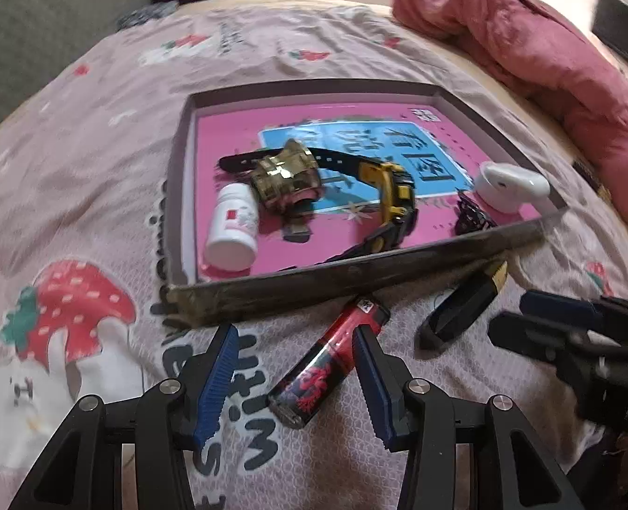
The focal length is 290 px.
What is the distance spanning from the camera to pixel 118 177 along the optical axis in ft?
0.637

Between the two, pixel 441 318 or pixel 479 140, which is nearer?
pixel 441 318

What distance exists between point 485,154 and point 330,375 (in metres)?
0.276

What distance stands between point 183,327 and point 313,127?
0.687ft

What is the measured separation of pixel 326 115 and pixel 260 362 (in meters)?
0.244

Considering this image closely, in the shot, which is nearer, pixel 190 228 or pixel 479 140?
pixel 190 228

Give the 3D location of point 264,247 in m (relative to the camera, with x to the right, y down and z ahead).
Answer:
(-0.029, -0.005, 0.169)

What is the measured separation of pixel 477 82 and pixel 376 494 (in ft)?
1.895

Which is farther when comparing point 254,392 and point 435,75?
point 435,75

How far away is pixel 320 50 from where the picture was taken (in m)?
0.417

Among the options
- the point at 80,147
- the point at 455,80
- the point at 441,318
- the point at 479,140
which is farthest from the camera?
the point at 455,80

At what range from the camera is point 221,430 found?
0.355 feet

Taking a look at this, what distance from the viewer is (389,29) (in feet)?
1.667

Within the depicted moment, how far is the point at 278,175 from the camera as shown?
0.160 m

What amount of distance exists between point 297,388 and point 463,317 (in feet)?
0.327

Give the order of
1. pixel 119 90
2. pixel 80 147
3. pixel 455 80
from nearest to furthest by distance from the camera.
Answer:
pixel 80 147 < pixel 119 90 < pixel 455 80

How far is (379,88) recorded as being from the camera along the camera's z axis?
29.4 cm

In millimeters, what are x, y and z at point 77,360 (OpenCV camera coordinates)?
(-125, 57, 108)

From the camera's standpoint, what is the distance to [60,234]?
0.522 ft

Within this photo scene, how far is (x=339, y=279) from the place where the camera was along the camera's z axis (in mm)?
141

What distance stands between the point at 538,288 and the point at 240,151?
273 millimetres

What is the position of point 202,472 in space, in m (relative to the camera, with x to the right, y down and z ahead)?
(-0.048, 0.098, 0.095)

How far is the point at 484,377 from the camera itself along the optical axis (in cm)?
13.9
